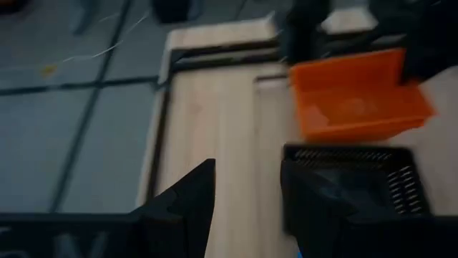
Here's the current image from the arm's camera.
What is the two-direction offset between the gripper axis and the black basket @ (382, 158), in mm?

right by 185 millimetres, down by 79 millimetres

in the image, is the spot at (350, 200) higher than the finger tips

no

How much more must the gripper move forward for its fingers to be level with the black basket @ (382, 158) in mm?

170 millimetres

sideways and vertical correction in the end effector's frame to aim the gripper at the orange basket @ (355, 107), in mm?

right by 180 millimetres, down by 30 millimetres

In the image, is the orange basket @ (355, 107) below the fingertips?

no

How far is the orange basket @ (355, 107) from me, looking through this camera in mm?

353 millimetres

